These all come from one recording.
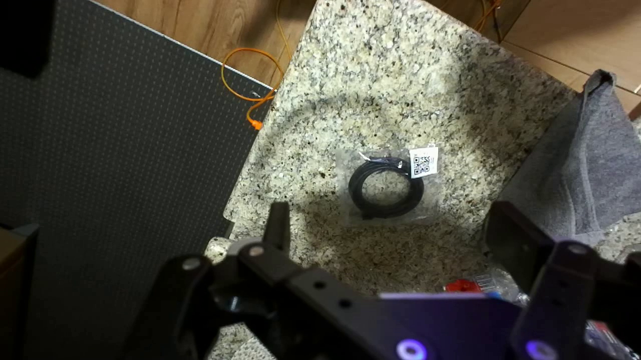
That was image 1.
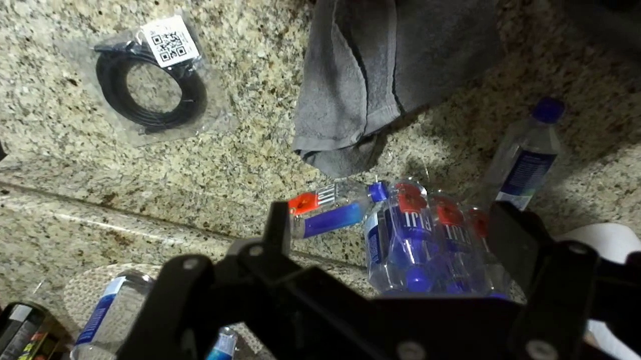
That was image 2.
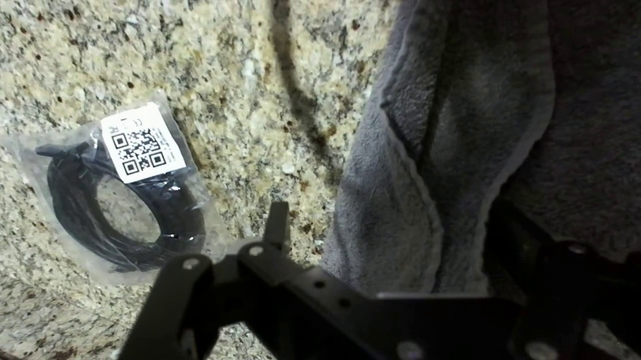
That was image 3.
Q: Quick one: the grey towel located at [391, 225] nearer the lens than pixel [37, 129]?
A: Yep.
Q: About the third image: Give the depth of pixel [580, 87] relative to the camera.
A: The distance between the camera and pixel [580, 87] comes out to 18.1cm.
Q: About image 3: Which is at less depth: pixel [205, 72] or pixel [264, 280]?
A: Checking pixel [205, 72] against pixel [264, 280], the one with less depth is pixel [264, 280].
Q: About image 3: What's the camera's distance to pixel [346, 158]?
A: From where the picture was taken, pixel [346, 158] is about 25.8cm away.
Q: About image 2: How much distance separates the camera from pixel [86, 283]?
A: The distance between the camera and pixel [86, 283] comes out to 62.7cm.
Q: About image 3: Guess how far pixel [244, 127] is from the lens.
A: The range from the camera to pixel [244, 127] is 26.8cm.
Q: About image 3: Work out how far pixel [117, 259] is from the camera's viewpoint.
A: By my estimate, pixel [117, 259] is 33.6cm from the camera.
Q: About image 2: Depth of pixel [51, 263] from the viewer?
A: The range from the camera to pixel [51, 263] is 60.2cm.
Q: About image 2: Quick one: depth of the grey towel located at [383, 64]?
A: From the lens, the grey towel located at [383, 64] is about 40.7cm away.
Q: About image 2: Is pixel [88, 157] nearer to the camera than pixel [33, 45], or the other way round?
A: Of the two, pixel [33, 45] and pixel [88, 157], the one nearest the camera is pixel [33, 45].
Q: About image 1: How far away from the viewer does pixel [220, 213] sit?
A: The distance between the lens and pixel [220, 213] is 177.0cm.
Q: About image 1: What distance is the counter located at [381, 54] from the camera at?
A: The z-distance from the camera to the counter located at [381, 54] is 56.2cm.
